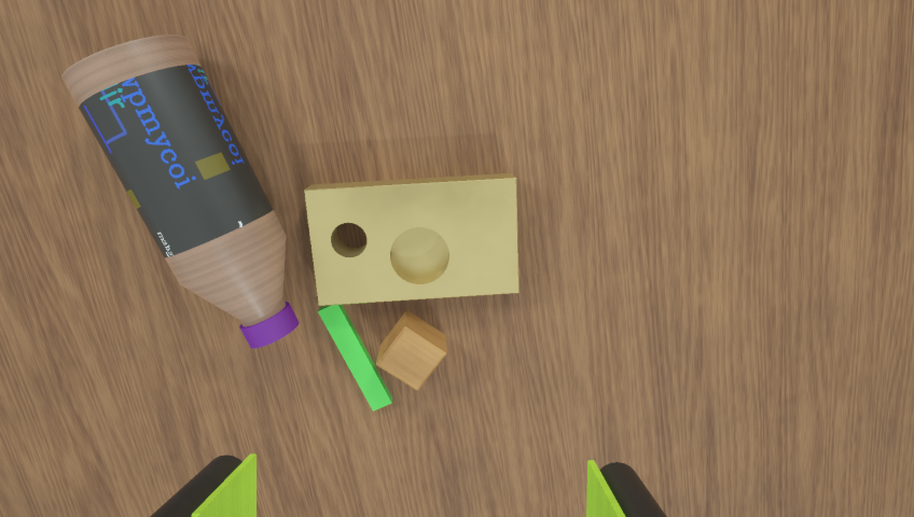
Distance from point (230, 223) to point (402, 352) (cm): 12.1
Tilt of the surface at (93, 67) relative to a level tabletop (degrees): 5
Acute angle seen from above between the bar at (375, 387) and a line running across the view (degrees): 66
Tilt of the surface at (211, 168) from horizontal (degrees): 44
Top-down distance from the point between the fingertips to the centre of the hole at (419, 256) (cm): 0.5
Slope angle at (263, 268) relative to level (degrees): 54
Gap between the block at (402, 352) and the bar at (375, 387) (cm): 0.9
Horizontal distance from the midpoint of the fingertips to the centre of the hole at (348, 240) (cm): 4.6
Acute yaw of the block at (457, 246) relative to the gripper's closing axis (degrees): 3
